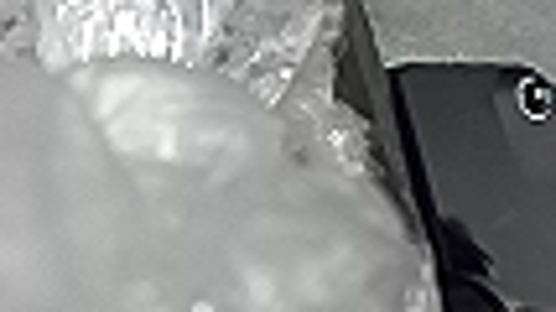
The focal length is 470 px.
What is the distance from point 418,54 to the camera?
3.084ft

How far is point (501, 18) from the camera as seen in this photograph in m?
1.045

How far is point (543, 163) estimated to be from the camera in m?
0.571

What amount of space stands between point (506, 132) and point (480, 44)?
50.9cm

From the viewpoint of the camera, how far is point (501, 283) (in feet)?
1.651

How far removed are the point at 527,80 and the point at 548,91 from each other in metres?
0.030

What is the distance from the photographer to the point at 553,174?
0.572 m

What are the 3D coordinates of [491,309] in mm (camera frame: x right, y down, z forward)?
(180, 130, 399)

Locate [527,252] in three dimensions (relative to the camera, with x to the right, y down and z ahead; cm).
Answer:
(27.6, 10.7, 52.7)

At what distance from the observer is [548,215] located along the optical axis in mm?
552

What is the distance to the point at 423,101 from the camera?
0.539m

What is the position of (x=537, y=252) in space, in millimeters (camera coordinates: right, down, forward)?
(290, 108, 533)

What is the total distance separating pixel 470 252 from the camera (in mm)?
504

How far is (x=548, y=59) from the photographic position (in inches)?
42.22
